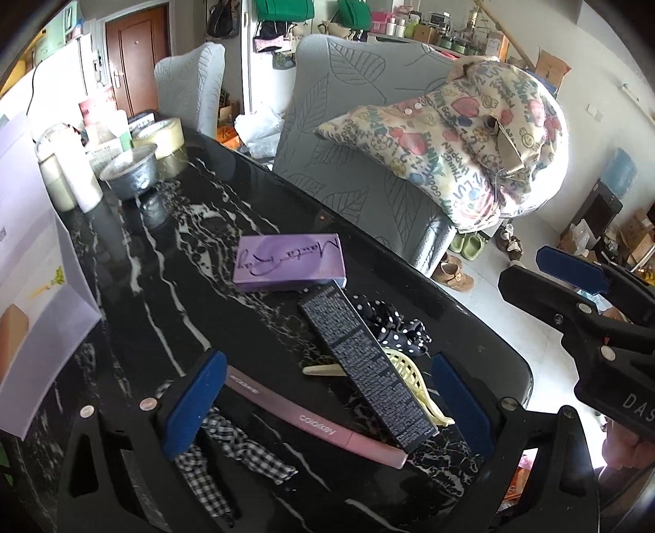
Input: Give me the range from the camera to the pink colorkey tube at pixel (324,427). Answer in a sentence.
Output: The distance between the lens and the pink colorkey tube at pixel (324,427) is 13.3 cm.
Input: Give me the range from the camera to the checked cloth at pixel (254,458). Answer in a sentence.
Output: The distance between the lens and the checked cloth at pixel (254,458) is 11.1 cm.
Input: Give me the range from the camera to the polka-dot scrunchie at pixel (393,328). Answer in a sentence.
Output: The distance between the lens and the polka-dot scrunchie at pixel (393,328) is 16.5 cm.
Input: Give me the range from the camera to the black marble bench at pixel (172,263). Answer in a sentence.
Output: The distance between the lens and the black marble bench at pixel (172,263) is 21.2 cm.
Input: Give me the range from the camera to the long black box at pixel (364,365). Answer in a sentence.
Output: The distance between the lens and the long black box at pixel (364,365) is 13.3 cm.
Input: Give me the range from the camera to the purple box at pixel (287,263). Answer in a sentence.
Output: The distance between the lens and the purple box at pixel (287,263) is 20.1 cm.
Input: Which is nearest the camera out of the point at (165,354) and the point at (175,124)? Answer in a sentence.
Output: Measured from the camera, the closer of the point at (165,354) and the point at (175,124) is the point at (165,354).
